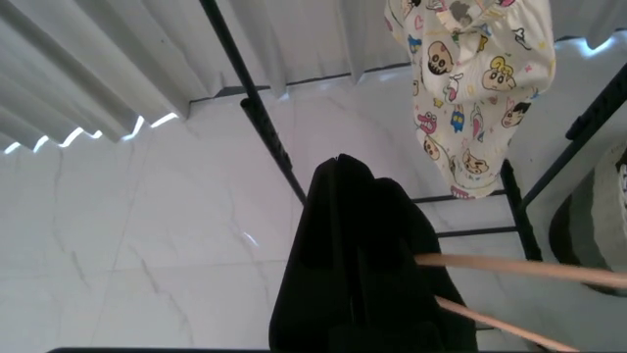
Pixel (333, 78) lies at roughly 1.59 m from the camera.
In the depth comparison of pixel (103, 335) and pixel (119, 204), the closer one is pixel (103, 335).
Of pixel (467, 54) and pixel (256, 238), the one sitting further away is pixel (256, 238).
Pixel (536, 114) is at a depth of 1.29 m.
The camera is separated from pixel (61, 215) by 1.52 m.
